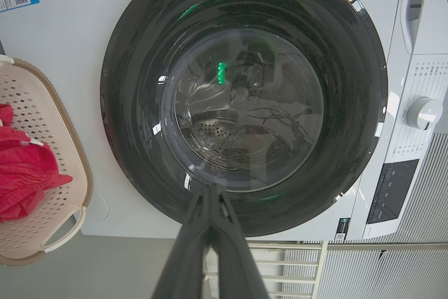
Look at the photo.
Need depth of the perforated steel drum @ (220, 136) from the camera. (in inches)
The perforated steel drum @ (220, 136) sits about 16.5 in away.

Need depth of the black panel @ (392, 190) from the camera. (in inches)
The black panel @ (392, 190) sits about 15.6 in away.

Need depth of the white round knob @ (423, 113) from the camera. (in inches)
The white round knob @ (423, 113) sits about 12.9 in away.

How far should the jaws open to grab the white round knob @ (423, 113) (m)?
0.043 m or so.

